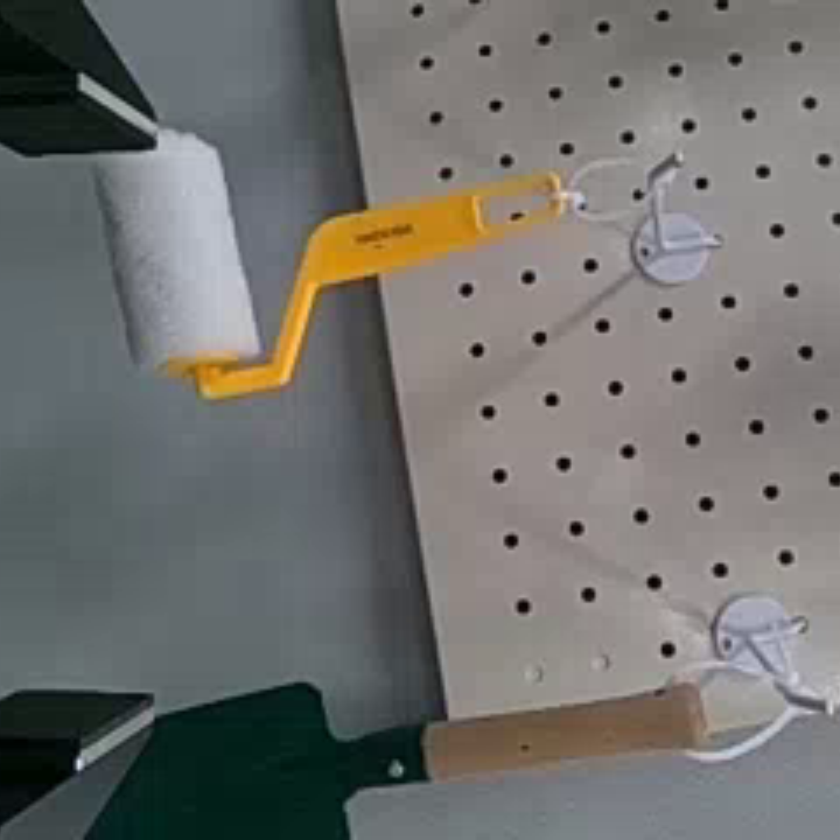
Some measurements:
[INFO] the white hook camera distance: 13.6 in
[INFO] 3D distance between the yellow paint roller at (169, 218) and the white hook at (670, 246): 8.2 in
